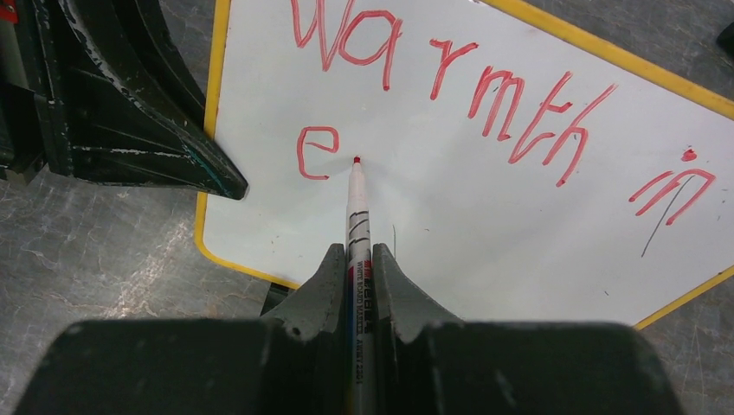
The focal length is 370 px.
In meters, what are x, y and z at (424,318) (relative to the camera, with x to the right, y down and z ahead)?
(0.012, 0.022, 0.076)

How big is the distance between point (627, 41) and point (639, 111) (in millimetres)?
283

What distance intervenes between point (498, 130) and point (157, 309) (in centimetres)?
25.3

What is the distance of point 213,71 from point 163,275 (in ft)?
0.548

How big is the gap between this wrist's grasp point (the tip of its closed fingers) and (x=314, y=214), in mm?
77

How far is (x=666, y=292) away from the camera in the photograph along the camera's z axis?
224mm

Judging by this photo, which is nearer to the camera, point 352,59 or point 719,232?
point 352,59

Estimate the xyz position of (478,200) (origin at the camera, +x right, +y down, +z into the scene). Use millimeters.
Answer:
(60, -5, 199)

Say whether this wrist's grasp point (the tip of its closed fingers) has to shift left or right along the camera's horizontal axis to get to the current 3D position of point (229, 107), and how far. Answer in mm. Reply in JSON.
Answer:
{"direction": "left", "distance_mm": 65}

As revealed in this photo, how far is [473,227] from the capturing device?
211 mm

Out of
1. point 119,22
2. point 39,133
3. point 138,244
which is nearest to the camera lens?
point 119,22

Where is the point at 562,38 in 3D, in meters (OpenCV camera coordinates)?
(0.077, -0.067, 0.145)

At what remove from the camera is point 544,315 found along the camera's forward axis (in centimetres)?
25.0

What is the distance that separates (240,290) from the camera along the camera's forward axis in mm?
277

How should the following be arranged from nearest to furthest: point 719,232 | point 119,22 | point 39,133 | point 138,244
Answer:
point 119,22, point 39,133, point 719,232, point 138,244

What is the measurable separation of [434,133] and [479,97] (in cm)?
2.6

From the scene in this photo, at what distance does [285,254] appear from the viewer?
244mm

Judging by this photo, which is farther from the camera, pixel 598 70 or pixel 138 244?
pixel 138 244

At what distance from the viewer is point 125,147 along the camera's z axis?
17.8cm

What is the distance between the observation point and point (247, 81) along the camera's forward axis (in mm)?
171

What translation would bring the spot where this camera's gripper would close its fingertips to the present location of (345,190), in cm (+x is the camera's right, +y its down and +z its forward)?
(-0.9, -2.7, 5.6)

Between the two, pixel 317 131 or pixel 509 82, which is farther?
pixel 317 131

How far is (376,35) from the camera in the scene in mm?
153

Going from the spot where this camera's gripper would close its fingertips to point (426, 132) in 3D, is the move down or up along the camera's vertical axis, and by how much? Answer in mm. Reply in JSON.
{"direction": "up", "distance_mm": 53}

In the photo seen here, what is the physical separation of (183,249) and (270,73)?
0.166m

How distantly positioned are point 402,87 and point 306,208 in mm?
89

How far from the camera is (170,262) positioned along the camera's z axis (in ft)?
0.886
